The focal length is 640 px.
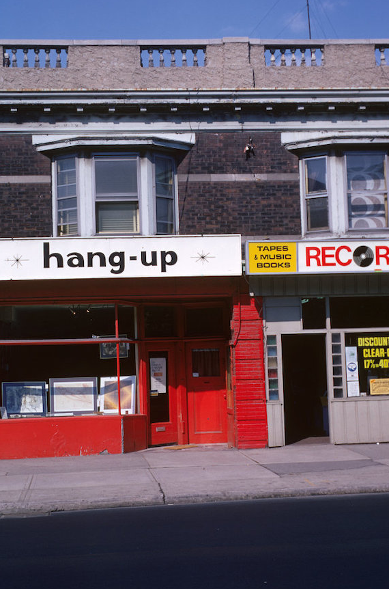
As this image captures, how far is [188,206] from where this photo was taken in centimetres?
1396

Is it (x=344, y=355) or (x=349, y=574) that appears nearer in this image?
(x=349, y=574)

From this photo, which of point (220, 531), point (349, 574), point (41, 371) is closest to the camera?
point (349, 574)

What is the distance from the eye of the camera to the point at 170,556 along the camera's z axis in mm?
6461

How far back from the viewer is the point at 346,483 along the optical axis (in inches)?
393

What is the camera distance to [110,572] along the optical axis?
5.97 metres

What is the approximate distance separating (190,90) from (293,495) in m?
8.56

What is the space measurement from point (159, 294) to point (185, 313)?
1271mm

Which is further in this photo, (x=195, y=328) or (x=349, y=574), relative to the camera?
(x=195, y=328)

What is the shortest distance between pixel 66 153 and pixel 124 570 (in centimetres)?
981

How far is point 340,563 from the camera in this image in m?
6.02

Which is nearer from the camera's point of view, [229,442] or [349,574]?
[349,574]

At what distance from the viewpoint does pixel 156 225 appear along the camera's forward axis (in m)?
13.9

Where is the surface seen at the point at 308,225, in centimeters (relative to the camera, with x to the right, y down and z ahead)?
(252, -153, 1426)

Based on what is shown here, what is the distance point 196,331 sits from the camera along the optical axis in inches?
586

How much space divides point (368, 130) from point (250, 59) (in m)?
3.08

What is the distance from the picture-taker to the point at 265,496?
31.4 ft

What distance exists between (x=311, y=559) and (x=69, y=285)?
878 centimetres

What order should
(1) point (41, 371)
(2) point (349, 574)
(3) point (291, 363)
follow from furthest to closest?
1. (3) point (291, 363)
2. (1) point (41, 371)
3. (2) point (349, 574)

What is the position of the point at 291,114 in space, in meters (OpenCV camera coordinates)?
(2.13, -3.97, 14.31)

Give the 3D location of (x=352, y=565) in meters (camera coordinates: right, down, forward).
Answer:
(1.46, 2.50, 5.95)

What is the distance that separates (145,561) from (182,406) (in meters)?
8.28

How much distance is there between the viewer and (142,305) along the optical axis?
1433cm
